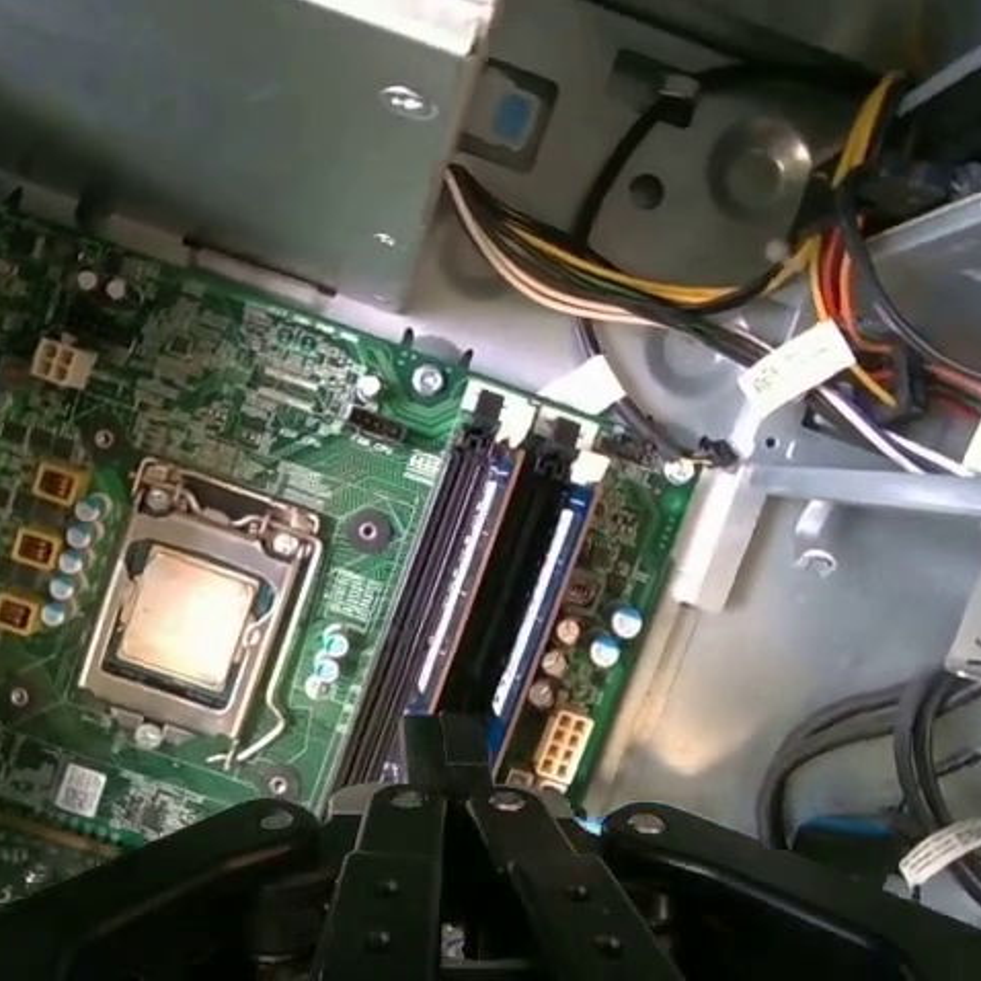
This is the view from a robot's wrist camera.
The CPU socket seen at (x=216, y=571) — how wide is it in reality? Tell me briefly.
My estimate is 51 millimetres.

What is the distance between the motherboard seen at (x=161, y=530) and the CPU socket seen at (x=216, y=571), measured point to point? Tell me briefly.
Close to 18 millimetres.

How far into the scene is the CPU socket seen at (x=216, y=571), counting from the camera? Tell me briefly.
Somewhere near 216 millimetres.

